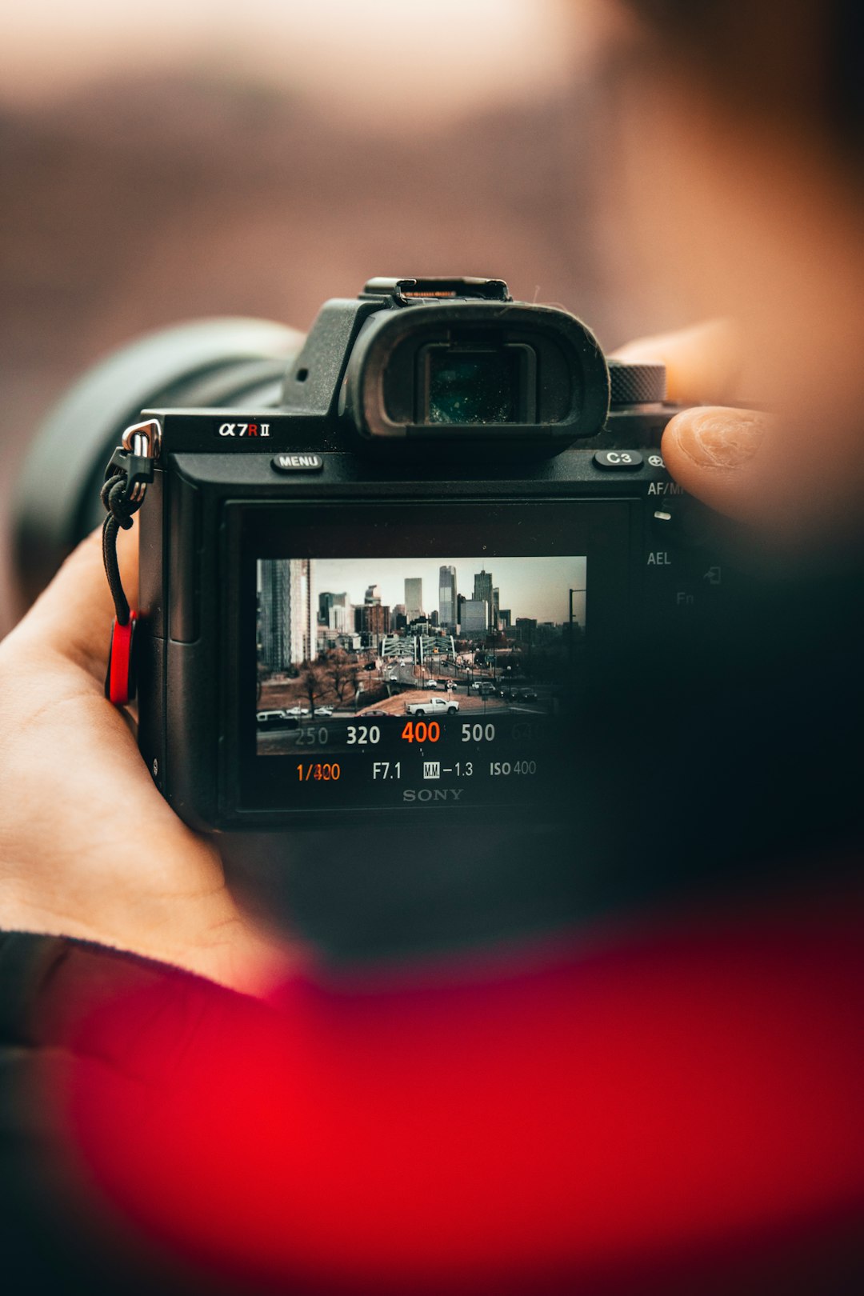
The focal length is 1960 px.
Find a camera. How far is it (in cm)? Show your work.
Pixel: (403, 564)
Opposite edges: (150, 766), (657, 367)
Span in pixels = √((657 − 150)² + (766 − 367)²) = 645 px
Actual span ≈ 11.6 cm
Depth = focal length × actual span / span in pixels = 1960 × 11.6 / 645 = 35.2 cm
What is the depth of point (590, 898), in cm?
36.2
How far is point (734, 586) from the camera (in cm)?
36.3
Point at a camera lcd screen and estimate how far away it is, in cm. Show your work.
Pixel: (418, 654)
Opposite edges: (227, 700), (627, 599)
Span in pixels = √((627 − 227)² + (700 − 599)²) = 413 px
Actual span ≈ 7.4 cm
Depth = focal length × actual span / span in pixels = 1960 × 7.4 / 413 = 35.1 cm
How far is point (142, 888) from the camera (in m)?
0.343
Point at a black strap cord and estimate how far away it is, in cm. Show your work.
Pixel: (121, 514)
Opposite edges: (117, 622), (127, 450)
Span in pixels = √((127 − 117)² + (622 − 450)²) = 172 px
Actual span ≈ 3.1 cm
Depth = focal length × actual span / span in pixels = 1960 × 3.1 / 172 = 35.3 cm
